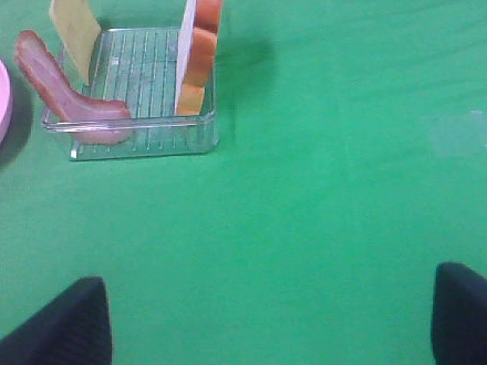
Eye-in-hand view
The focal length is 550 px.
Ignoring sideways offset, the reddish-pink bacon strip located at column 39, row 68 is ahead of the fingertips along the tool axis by 12.7 in.
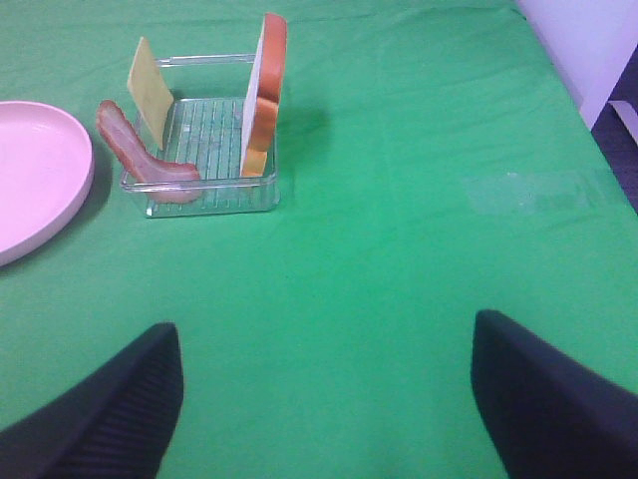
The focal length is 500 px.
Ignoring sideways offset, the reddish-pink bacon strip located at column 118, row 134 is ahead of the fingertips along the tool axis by 12.7 in.
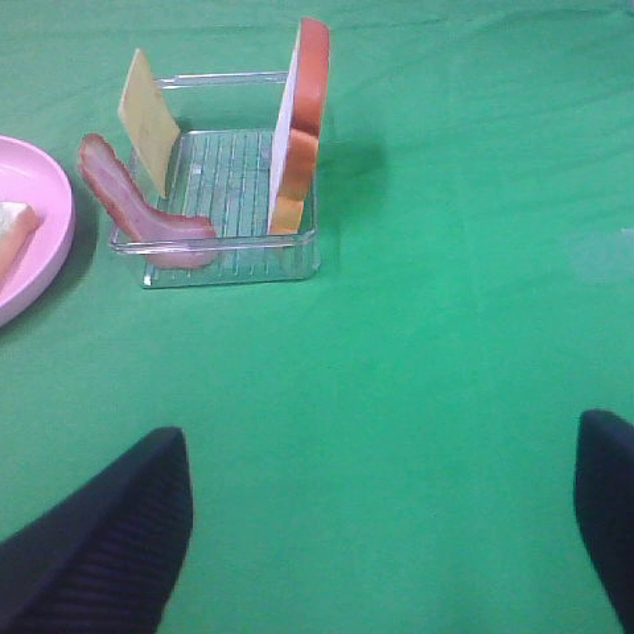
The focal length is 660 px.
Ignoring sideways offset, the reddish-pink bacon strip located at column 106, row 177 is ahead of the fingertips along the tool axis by 12.7 in.
